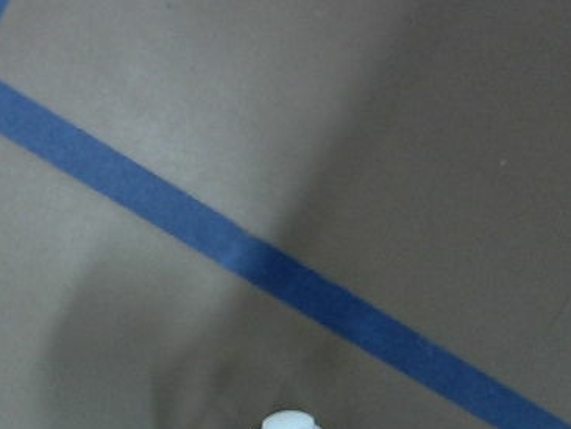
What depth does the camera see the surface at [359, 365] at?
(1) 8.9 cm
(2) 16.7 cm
2
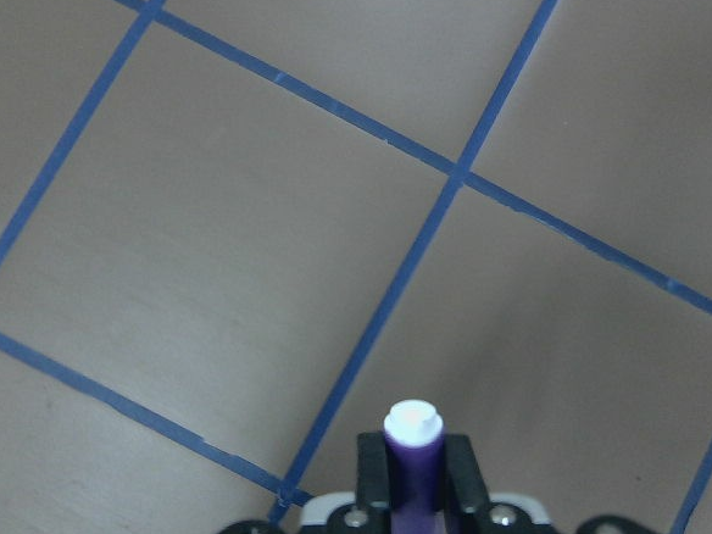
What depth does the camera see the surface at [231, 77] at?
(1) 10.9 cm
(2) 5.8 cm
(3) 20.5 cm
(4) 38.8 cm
4
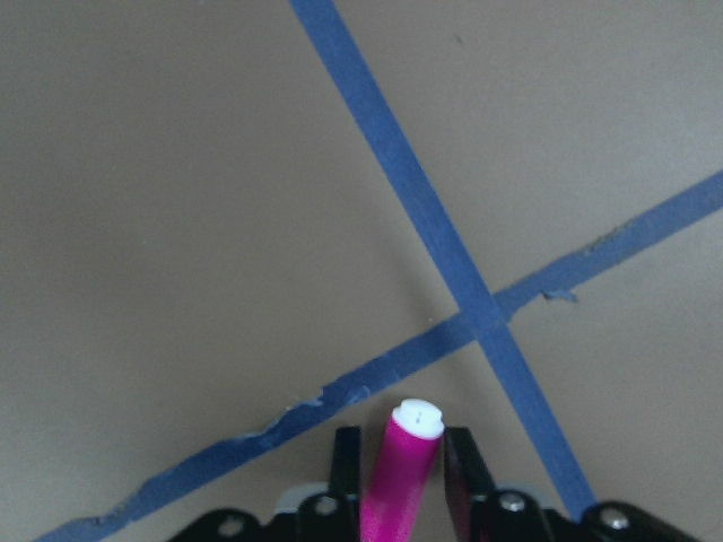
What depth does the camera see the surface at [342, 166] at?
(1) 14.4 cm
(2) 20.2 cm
1
